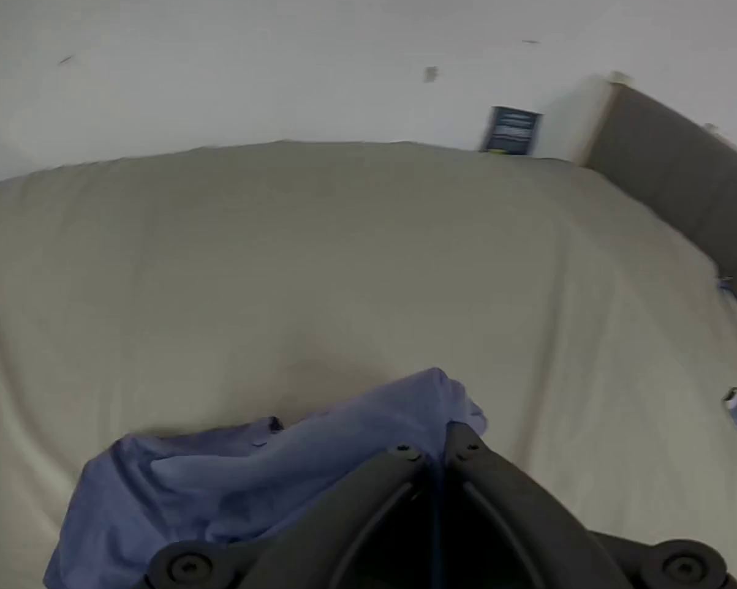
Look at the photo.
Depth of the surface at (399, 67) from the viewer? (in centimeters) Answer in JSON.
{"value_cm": 76.2}
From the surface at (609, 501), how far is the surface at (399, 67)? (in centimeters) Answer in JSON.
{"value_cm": 96.8}
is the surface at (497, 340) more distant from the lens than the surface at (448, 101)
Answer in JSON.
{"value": false}
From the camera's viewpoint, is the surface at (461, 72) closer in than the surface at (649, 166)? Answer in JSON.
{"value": false}
